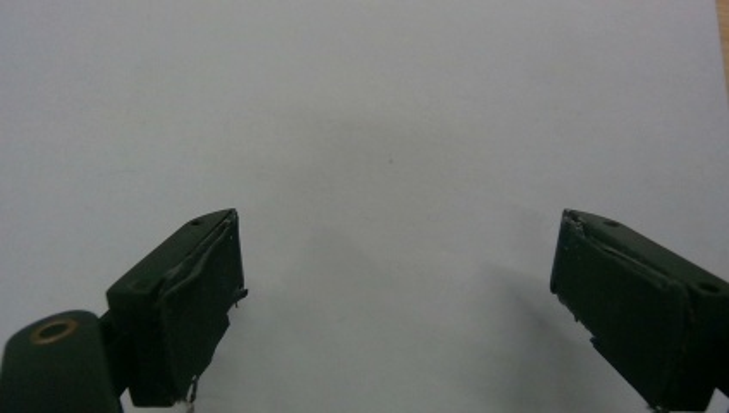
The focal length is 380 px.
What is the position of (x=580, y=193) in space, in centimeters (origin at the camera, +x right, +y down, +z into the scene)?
(7.8, -0.4, 13.3)

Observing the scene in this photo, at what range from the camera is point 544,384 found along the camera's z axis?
10.3 centimetres

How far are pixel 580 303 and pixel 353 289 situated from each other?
6.1 cm

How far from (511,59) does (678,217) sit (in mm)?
92

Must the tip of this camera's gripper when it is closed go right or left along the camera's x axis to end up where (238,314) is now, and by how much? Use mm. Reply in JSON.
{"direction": "left", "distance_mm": 47}

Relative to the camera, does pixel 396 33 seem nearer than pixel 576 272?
No

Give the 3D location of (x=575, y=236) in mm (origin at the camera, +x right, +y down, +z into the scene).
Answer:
(47, 7, 83)

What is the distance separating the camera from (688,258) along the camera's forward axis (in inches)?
4.78

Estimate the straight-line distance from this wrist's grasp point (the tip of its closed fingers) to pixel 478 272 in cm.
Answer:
3.2

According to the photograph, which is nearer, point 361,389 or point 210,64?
point 361,389

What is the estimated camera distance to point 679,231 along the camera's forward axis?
0.126 metres

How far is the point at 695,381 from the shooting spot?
0.061 metres

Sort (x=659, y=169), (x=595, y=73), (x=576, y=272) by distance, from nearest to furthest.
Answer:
(x=576, y=272)
(x=659, y=169)
(x=595, y=73)

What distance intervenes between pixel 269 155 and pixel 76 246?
0.231ft

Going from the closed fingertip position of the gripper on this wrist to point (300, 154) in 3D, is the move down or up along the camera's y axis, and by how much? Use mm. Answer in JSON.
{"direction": "up", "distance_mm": 26}

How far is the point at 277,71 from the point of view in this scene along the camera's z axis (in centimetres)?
16.4

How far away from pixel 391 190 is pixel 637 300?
0.265ft

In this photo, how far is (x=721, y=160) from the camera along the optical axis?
14.1 centimetres

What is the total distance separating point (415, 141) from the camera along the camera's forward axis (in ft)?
0.474

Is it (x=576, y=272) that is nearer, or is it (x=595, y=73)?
(x=576, y=272)

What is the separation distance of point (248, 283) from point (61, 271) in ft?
0.201

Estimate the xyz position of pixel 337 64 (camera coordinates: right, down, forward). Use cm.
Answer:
(-1.2, -6.3, 16.7)

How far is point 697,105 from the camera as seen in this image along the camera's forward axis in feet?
0.511

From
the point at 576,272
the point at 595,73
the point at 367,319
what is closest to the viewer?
the point at 576,272

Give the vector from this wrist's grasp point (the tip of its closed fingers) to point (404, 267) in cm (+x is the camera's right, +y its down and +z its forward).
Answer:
(0.4, 1.3, 0.7)

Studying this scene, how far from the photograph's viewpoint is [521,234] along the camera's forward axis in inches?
4.93
